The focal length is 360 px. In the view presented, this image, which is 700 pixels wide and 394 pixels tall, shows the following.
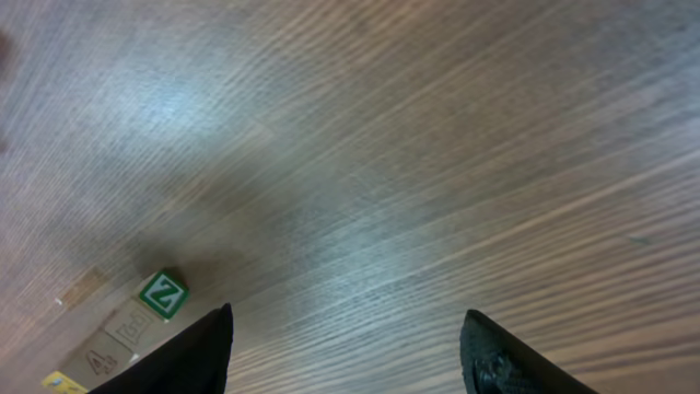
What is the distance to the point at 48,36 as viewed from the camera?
189 millimetres

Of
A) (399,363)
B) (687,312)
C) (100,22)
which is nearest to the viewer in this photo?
(100,22)

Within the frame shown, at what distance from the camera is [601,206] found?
0.586 feet

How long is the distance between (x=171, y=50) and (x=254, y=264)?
0.472ft

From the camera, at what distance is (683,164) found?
16.1cm

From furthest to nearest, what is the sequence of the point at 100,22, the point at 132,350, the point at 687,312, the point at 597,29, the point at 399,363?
the point at 399,363, the point at 132,350, the point at 687,312, the point at 100,22, the point at 597,29

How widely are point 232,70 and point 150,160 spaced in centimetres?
8.7

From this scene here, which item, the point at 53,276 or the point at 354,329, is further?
the point at 53,276

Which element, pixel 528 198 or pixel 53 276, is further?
pixel 53 276

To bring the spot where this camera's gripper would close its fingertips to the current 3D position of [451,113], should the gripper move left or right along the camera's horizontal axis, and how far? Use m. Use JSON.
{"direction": "right", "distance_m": 0.050}

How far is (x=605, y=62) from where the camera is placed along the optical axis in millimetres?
146

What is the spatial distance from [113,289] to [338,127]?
25.7cm

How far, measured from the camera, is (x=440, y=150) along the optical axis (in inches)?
7.09

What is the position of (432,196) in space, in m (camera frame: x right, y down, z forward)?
(0.047, 0.000, 0.195)

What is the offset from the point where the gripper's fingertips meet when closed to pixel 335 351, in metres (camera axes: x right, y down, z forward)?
(-0.009, 0.091, 0.192)

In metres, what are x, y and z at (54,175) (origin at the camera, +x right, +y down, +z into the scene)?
(-0.203, -0.014, 0.244)

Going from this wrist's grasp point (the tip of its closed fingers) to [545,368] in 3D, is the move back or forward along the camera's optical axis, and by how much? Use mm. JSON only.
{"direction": "back", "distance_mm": 32}

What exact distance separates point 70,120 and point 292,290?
17.9 cm

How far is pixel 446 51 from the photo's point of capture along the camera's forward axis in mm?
155

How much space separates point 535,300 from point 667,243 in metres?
0.07

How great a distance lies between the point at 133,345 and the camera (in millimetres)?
236

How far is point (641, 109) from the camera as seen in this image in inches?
6.00

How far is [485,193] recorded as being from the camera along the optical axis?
18.8 centimetres

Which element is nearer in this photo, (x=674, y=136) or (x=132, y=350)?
(x=674, y=136)

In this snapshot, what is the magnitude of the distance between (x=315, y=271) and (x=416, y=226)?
7.9cm

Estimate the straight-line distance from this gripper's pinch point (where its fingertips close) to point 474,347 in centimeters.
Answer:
3.2

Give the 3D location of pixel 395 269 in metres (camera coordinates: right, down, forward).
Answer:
(0.031, 0.047, 0.228)
